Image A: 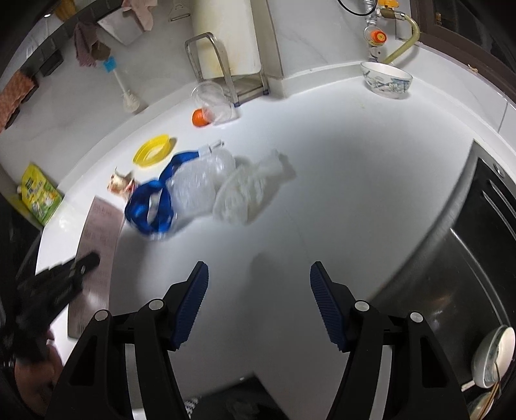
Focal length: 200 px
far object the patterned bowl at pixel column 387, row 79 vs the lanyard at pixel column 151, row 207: patterned bowl
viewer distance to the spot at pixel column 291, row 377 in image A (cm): 11.2
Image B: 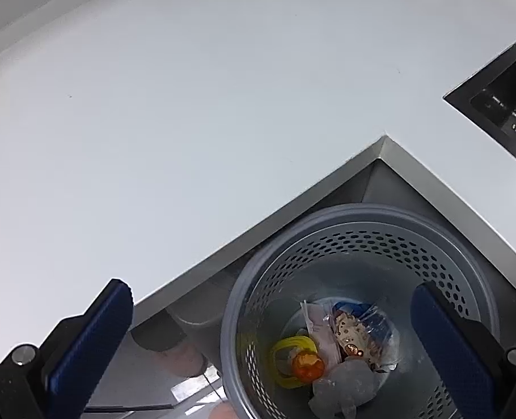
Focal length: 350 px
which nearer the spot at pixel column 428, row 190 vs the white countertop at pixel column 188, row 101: spot at pixel column 428, row 190
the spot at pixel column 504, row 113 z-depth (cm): 50.6
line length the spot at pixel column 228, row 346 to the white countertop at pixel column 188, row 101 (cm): 24.1
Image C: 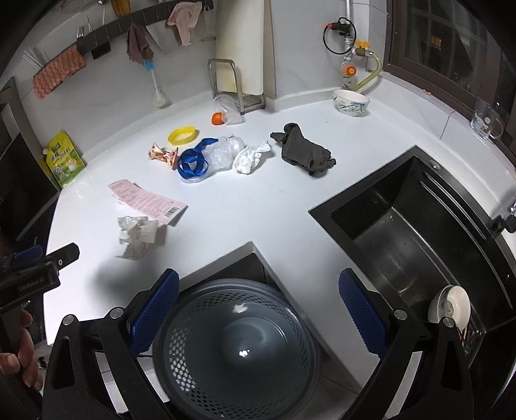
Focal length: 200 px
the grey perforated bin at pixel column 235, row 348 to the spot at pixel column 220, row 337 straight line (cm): 4.9
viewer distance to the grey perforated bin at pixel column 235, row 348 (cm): 43.6
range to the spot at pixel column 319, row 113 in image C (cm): 49.9
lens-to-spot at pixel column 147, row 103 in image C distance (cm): 50.5
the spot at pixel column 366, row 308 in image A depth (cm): 7.1
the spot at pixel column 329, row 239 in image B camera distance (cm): 37.0
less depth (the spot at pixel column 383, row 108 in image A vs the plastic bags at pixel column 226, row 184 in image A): plastic bags at pixel column 226, row 184 in image A
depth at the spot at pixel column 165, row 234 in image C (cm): 28.7
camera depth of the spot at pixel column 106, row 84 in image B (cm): 37.3
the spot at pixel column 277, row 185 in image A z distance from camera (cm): 21.0
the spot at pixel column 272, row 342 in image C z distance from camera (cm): 45.1
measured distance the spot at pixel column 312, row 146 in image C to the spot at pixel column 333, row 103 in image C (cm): 38.8
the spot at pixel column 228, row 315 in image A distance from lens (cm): 14.8
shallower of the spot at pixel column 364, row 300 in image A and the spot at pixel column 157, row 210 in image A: spot at pixel column 364, row 300 in image A
